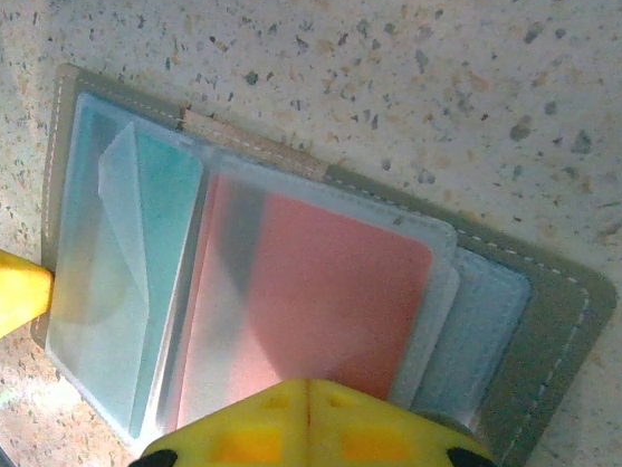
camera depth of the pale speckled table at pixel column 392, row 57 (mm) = 89
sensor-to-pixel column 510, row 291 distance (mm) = 77
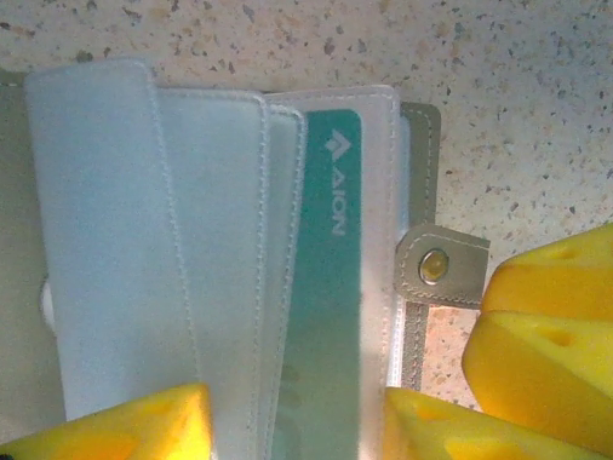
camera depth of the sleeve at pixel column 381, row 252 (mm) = 107
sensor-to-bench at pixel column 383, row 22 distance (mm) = 135
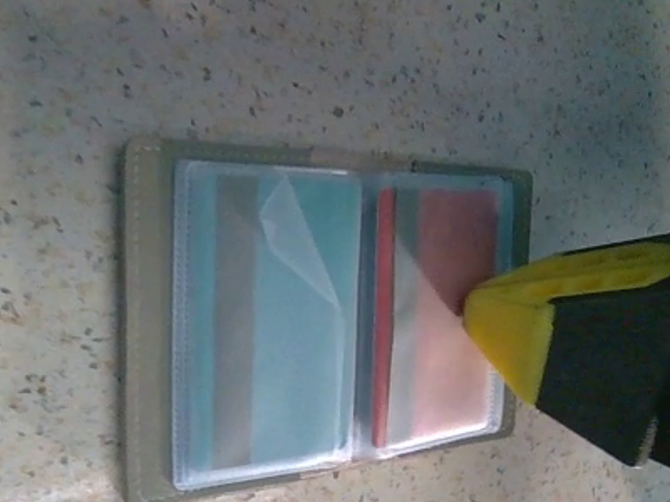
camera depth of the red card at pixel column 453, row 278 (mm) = 231
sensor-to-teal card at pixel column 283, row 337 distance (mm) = 195
